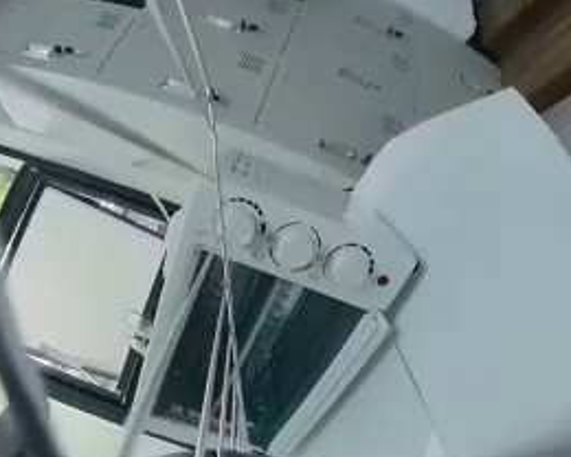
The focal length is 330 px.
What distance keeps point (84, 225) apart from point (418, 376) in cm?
159.3

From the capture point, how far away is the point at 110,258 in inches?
58.12

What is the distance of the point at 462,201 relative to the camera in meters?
0.371

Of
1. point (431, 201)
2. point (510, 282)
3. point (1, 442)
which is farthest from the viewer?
point (431, 201)

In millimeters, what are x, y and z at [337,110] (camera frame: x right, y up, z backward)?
(149, 331, -949)

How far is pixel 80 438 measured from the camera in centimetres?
102.2

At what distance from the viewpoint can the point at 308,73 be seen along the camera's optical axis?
96.5 cm

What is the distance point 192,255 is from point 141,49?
787 millimetres

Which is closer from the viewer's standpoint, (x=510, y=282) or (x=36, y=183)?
(x=510, y=282)

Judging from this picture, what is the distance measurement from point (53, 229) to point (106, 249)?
276 millimetres

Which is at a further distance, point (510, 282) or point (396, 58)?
point (396, 58)

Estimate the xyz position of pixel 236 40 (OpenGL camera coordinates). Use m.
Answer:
(-0.126, 0.555, -0.932)

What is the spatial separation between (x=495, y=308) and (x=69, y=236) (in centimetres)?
164.4

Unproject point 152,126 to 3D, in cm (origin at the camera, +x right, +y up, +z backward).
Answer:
(-36.9, 30.4, -90.1)

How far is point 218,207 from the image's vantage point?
1.045ft

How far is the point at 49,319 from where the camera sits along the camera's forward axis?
124.2cm

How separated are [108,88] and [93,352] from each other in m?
1.188

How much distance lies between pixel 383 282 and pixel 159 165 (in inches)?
38.40

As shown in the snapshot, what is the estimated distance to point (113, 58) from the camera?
80.4 centimetres

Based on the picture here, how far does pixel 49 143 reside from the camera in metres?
1.129

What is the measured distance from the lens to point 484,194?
34.3 centimetres

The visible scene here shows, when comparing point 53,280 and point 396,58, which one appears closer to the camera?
point 396,58

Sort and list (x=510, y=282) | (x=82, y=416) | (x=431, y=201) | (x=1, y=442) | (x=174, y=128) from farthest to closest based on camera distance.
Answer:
(x=82, y=416) > (x=174, y=128) > (x=431, y=201) > (x=510, y=282) > (x=1, y=442)
